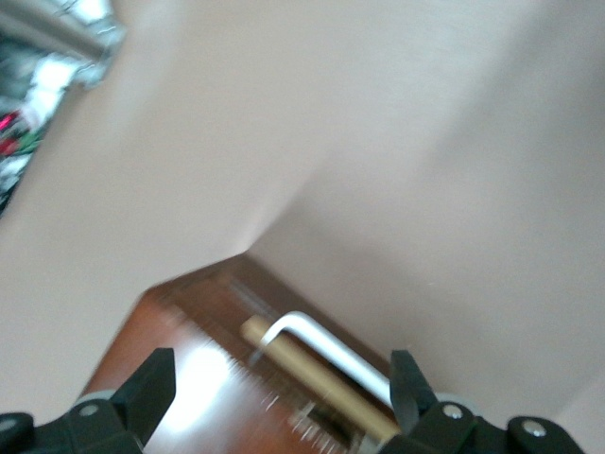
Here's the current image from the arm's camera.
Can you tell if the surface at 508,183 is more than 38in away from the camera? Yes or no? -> No.
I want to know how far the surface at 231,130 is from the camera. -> 18.2in.
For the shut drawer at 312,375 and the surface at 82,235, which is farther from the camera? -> The surface at 82,235.
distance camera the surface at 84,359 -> 21.4in.
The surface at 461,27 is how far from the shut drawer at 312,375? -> 15.4in.
